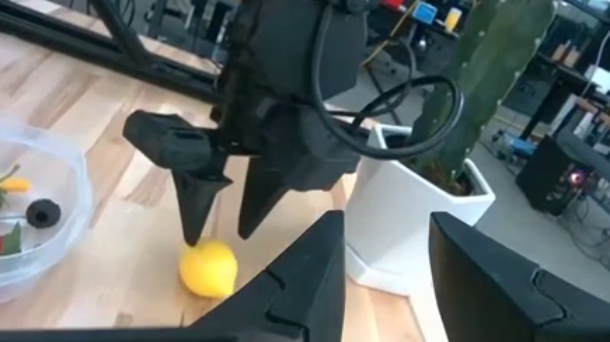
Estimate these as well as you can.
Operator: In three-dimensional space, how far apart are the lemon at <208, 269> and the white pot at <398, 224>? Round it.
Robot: 18 centimeters
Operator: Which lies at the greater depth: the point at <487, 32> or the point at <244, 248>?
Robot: the point at <244, 248>
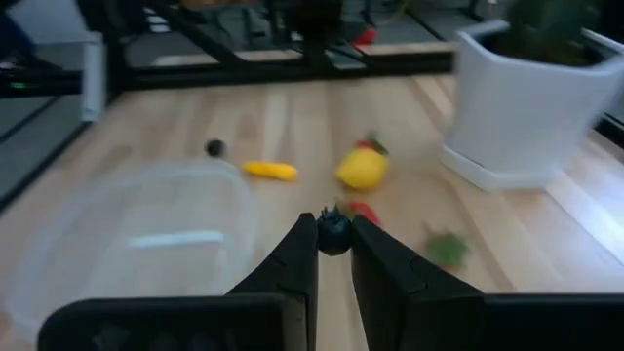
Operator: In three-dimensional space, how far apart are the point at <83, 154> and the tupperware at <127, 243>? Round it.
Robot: 21 centimeters
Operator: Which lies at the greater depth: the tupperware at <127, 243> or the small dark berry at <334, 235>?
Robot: the tupperware
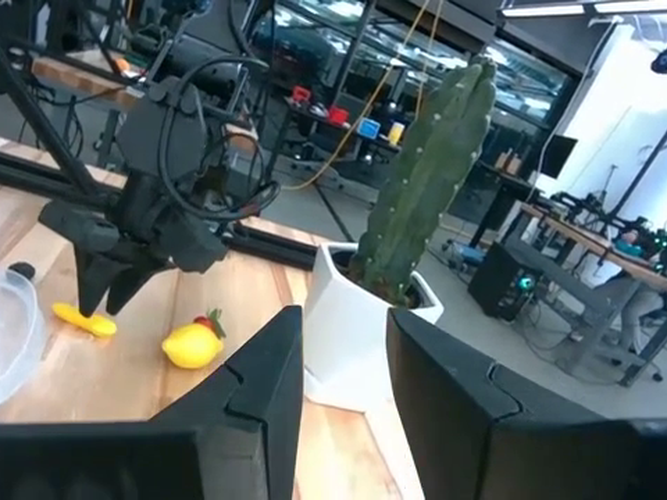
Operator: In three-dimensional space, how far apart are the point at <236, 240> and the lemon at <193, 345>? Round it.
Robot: 32 centimeters
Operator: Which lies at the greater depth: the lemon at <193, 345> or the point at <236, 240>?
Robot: the point at <236, 240>
